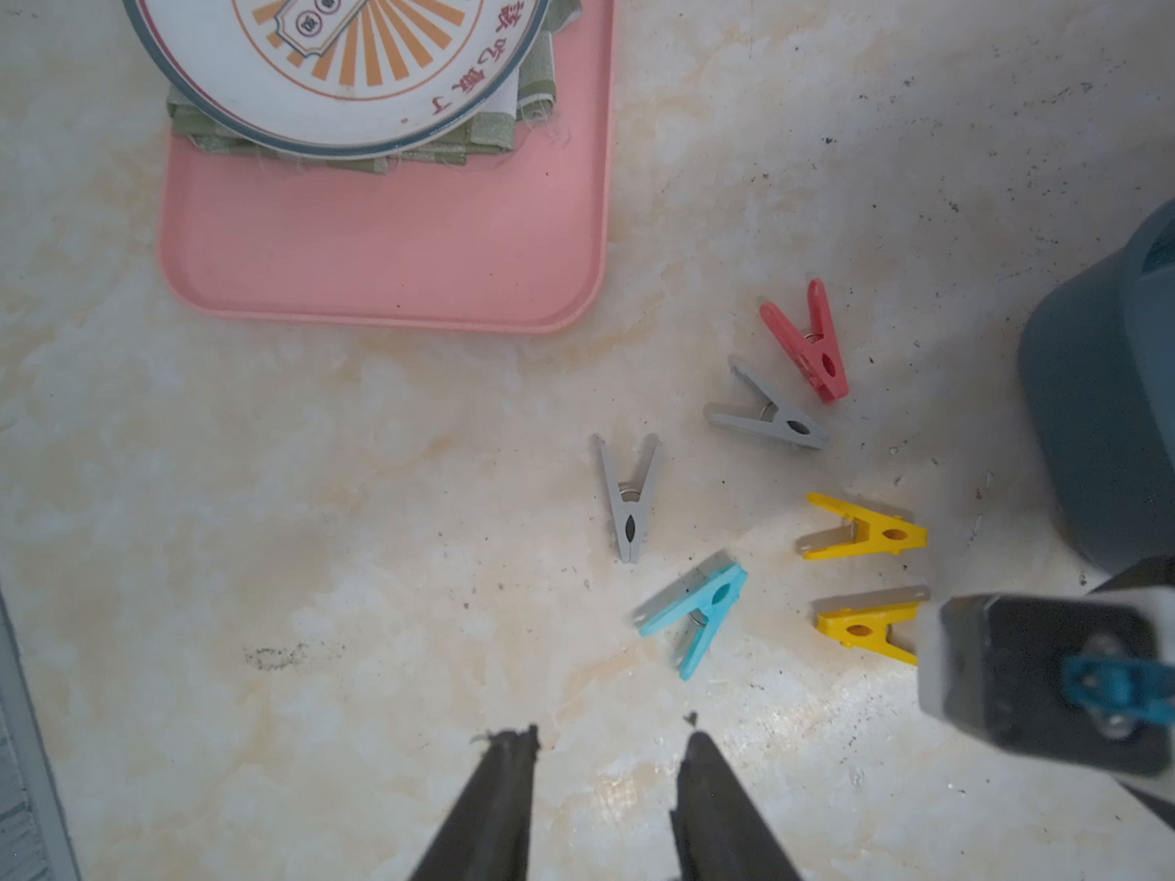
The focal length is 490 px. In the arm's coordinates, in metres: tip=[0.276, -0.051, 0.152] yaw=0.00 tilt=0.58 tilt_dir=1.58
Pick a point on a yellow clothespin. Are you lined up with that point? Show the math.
Yellow clothespin: at (882, 534)
Spot straight below the gripper: (589, 609)
Error right in the picture ≈ 0.135 m
Error up in the picture ≈ 0.034 m
Picture right, in the arm's axes = (cos(yaw), sin(yaw)) = (cos(0.00), sin(0.00)) = (1.000, 0.000)
Picture up, in the arm's axes = (-sin(yaw), cos(yaw)) = (0.000, 1.000)
Move = error right * picture right + error up * picture up = 0.135 * (1.000, 0.000) + 0.034 * (0.000, 1.000) = (0.135, 0.034) m
Goal = tip + move = (0.276, -0.051) + (0.135, 0.034) = (0.411, -0.017) m
Distance to move = sqrt(0.135^2 + 0.034^2) = 0.139 m
Lined up (within 0.02 m)? 0.139 >= 0.02, so no
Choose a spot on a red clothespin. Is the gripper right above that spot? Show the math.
Red clothespin: at (814, 350)
Spot straight below the gripper: (589, 609)
Error right in the picture ≈ 0.108 m
Error up in the picture ≈ 0.115 m
Picture right, in the arm's axes = (cos(yaw), sin(yaw)) = (cos(0.00), sin(0.00)) = (1.000, 0.000)
Picture up, in the arm's axes = (-sin(yaw), cos(yaw)) = (0.000, 1.000)
Move = error right * picture right + error up * picture up = 0.108 * (1.000, 0.000) + 0.115 * (0.000, 1.000) = (0.108, 0.115) m
Goal = tip + move = (0.276, -0.051) + (0.108, 0.115) = (0.384, 0.064) m
Distance to move = sqrt(0.108^2 + 0.115^2) = 0.158 m
Lined up (within 0.02 m)? 0.158 >= 0.02, so no
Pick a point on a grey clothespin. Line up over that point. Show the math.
Grey clothespin: at (627, 493)
Spot straight below the gripper: (589, 609)
Error right in the picture ≈ 0.019 m
Error up in the picture ≈ 0.052 m
Picture right, in the arm's axes = (cos(yaw), sin(yaw)) = (cos(0.00), sin(0.00)) = (1.000, 0.000)
Picture up, in the arm's axes = (-sin(yaw), cos(yaw)) = (0.000, 1.000)
Move = error right * picture right + error up * picture up = 0.019 * (1.000, 0.000) + 0.052 * (0.000, 1.000) = (0.019, 0.052) m
Goal = tip + move = (0.276, -0.051) + (0.019, 0.052) = (0.295, 0.001) m
Distance to move = sqrt(0.019^2 + 0.052^2) = 0.055 m
Lined up before the move (within 0.02 m)? 0.055 >= 0.02, so no
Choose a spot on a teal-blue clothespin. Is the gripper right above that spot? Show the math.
Teal-blue clothespin: at (706, 603)
Spot straight below the gripper: (589, 609)
Error right in the picture ≈ 0.054 m
Error up in the picture ≈ 0.004 m
Picture right, in the arm's axes = (cos(yaw), sin(yaw)) = (cos(0.00), sin(0.00)) = (1.000, 0.000)
Picture up, in the arm's axes = (-sin(yaw), cos(yaw)) = (0.000, 1.000)
Move = error right * picture right + error up * picture up = 0.054 * (1.000, 0.000) + 0.004 * (0.000, 1.000) = (0.054, 0.004) m
Goal = tip + move = (0.276, -0.051) + (0.054, 0.004) = (0.330, -0.047) m
Distance to move = sqrt(0.054^2 + 0.004^2) = 0.054 m
Lined up (within 0.02 m)? 0.054 >= 0.02, so no
